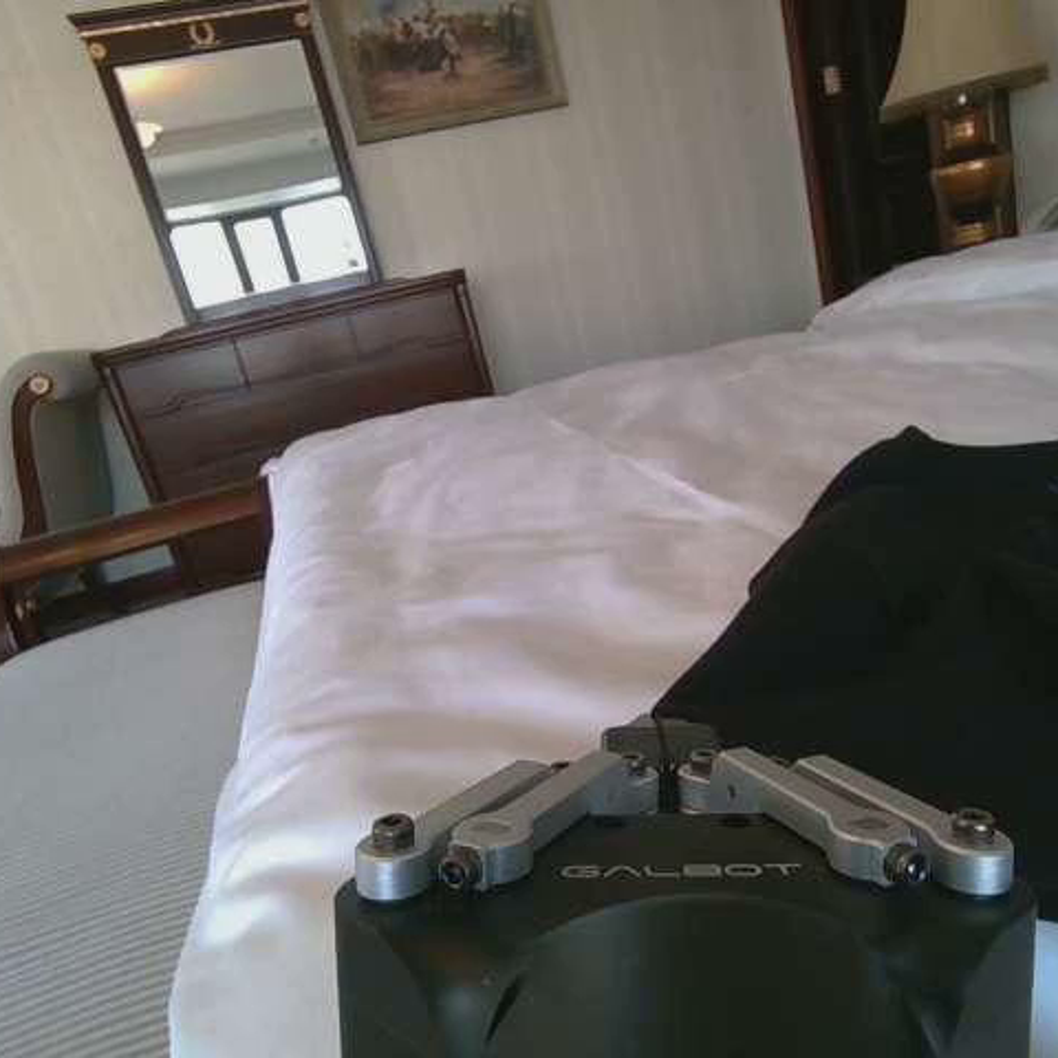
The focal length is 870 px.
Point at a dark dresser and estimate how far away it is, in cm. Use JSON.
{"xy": [214, 397], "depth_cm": 269.0}
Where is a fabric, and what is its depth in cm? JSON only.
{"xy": [499, 571], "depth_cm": 55.6}
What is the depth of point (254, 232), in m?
3.020
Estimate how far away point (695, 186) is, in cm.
349.0
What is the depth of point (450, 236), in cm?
325.7
